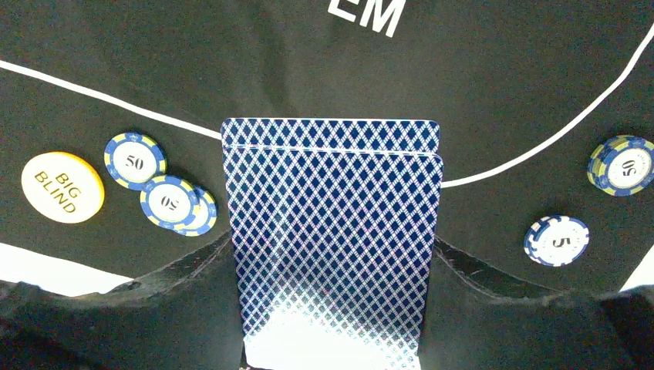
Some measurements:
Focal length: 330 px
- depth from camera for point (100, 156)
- It's roughly 8.7 inches from the lens.
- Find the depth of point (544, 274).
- It's roughly 10.2 inches from the lens.
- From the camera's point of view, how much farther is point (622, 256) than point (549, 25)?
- Just about 2.2 inches.
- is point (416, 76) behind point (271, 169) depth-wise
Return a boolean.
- true
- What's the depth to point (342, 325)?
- Around 4.3 inches.
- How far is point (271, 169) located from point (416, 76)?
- That's roughly 5.8 inches.
